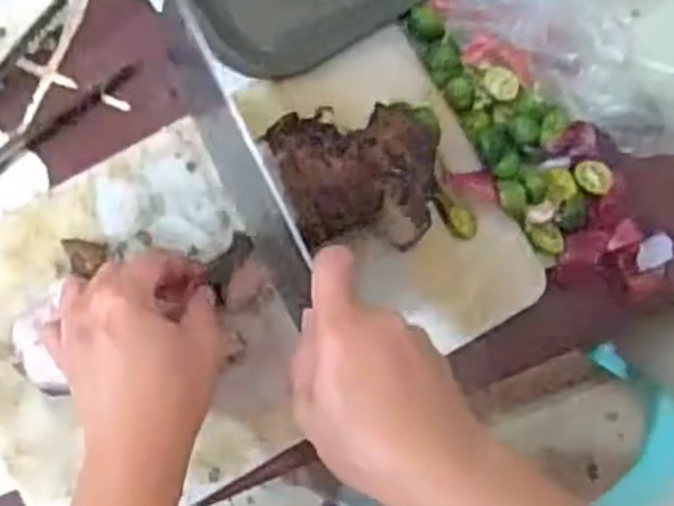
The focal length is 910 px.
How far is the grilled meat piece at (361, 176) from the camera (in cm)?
51.9
